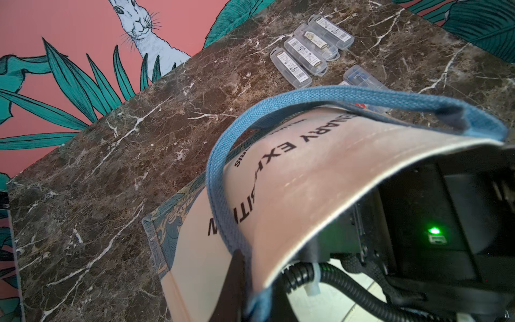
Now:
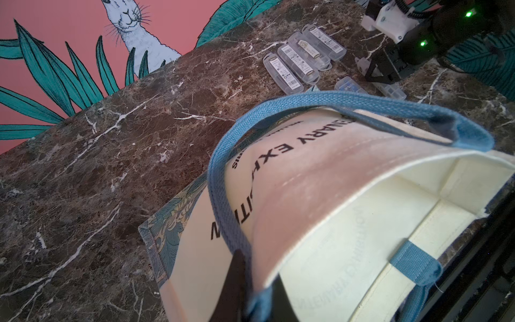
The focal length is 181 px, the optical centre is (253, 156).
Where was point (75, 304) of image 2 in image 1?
[111, 291]
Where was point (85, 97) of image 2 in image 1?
[106, 103]
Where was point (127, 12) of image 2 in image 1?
[139, 20]
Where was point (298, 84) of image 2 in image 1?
[306, 77]
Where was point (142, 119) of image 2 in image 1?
[158, 120]
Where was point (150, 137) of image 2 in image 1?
[167, 137]
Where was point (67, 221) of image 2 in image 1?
[99, 218]
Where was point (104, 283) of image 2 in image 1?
[135, 272]
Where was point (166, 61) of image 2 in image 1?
[176, 64]
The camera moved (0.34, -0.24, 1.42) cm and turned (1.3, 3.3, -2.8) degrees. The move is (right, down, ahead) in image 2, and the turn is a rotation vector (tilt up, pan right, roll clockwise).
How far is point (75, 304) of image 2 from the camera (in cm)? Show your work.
Same point in image 1: (111, 291)
Lens distortion: small, but non-square pixels can throw off triangulation
Depth by eye ≈ 30.7 cm
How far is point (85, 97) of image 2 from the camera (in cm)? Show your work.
Same point in image 1: (106, 103)
Lens distortion: small
With the camera's turn undone = (106, 103) rotated by (-1.3, -3.3, 2.8) degrees = (92, 97)
Parallax in x = 92 − 85 = 7 px, too small to triangulate
Depth by eye ≈ 46.1 cm
